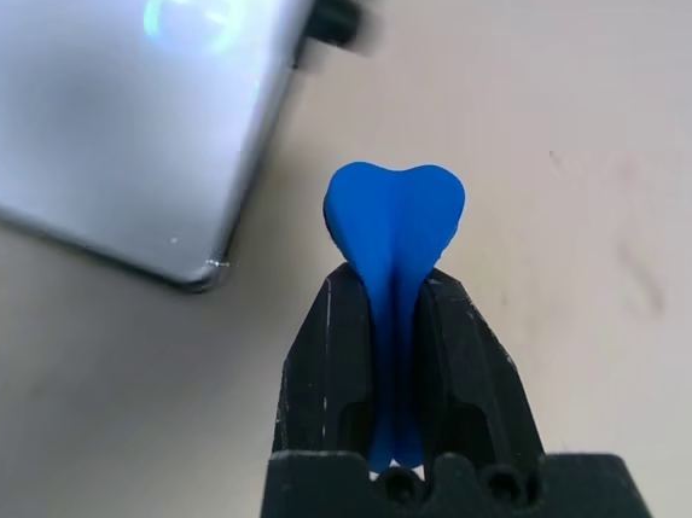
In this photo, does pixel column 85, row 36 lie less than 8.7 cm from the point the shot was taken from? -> No.
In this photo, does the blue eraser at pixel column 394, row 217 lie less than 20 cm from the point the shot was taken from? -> Yes.
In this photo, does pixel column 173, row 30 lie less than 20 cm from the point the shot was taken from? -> Yes.
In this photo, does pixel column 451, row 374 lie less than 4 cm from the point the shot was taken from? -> No.
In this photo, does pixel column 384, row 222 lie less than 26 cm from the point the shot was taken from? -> Yes.
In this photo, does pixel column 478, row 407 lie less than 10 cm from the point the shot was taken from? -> Yes.
